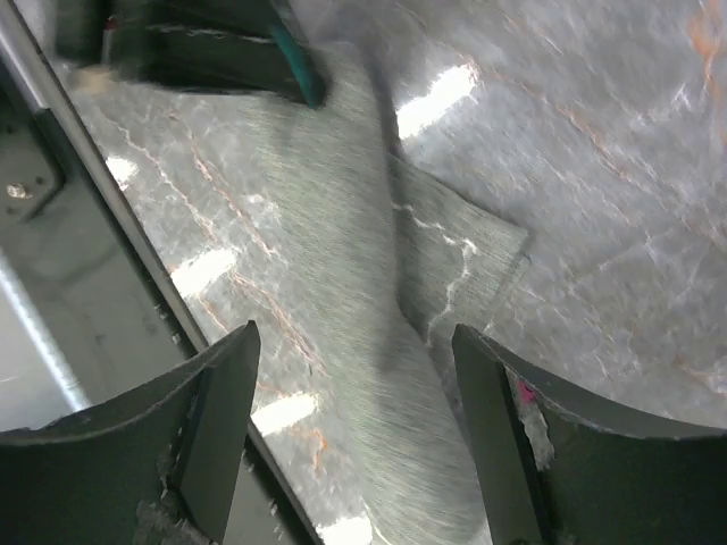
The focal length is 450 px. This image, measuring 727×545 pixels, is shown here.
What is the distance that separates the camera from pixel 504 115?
20.3 cm

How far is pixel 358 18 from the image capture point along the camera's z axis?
0.217 meters

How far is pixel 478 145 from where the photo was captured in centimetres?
21.0

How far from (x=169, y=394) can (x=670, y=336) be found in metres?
0.208

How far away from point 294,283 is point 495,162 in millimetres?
128

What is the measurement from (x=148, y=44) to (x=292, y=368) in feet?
0.611

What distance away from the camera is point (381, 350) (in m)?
0.210

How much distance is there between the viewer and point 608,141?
0.191m

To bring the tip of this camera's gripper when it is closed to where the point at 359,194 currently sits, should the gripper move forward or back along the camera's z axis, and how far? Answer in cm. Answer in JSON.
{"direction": "forward", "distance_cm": 5.5}

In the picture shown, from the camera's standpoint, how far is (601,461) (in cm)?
6.0

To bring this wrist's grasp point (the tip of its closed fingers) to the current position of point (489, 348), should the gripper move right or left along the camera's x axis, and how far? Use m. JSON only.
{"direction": "right", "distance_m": 0.036}

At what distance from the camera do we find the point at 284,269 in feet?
0.853

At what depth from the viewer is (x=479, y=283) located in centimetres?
22.2

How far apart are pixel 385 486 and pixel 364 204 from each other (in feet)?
0.439

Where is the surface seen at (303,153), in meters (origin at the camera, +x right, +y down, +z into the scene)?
(-0.027, -0.056, 0.206)

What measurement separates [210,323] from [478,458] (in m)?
0.211

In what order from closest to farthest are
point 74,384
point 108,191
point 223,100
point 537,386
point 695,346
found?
point 537,386 → point 695,346 → point 223,100 → point 108,191 → point 74,384

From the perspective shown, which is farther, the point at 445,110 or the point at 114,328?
the point at 114,328

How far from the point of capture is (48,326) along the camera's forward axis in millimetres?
337

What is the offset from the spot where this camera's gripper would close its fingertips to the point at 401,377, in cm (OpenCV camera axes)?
(2.1, 2.9, 6.2)

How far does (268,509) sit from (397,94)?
275mm

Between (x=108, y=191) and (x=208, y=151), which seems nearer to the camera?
(x=208, y=151)

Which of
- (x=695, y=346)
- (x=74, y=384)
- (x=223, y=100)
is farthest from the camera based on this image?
(x=74, y=384)

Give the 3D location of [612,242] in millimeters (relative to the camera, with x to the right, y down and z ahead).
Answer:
(113, -14, 198)

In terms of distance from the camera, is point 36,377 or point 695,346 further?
point 36,377

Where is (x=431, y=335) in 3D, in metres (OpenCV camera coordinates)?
(0.037, 0.033, 0.236)

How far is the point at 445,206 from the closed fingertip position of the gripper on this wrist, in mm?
100
